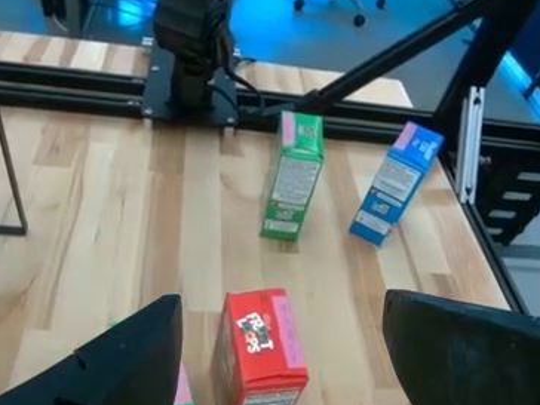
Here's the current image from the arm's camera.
the green box located at 297,162 major axis length:
0.137 meters
true width of the green box located at 297,162:
0.047 meters
approx. length of the blue box located at 408,160:
0.137 meters
the blue box located at 408,160 width estimate:
0.042 meters
